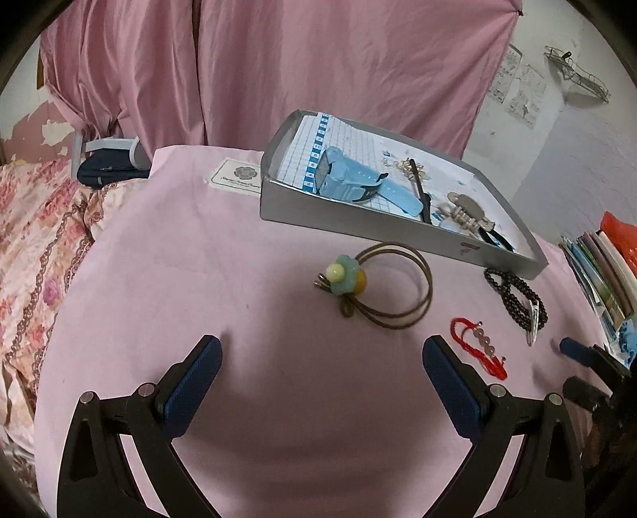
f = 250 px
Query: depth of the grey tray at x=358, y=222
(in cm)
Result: ~18.2 cm
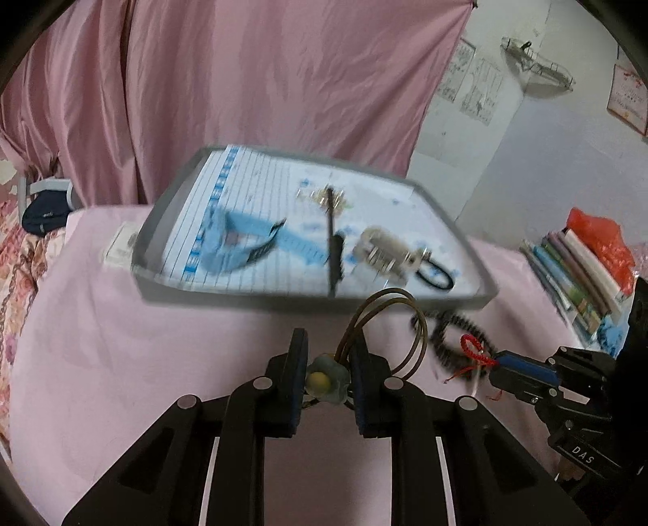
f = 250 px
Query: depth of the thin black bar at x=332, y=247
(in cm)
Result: ~23.5 cm
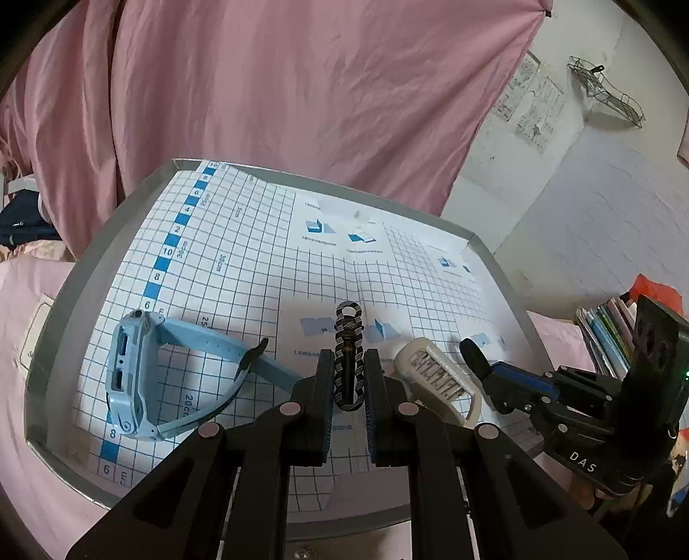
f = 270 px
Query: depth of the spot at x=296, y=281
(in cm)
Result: ~18.3 cm
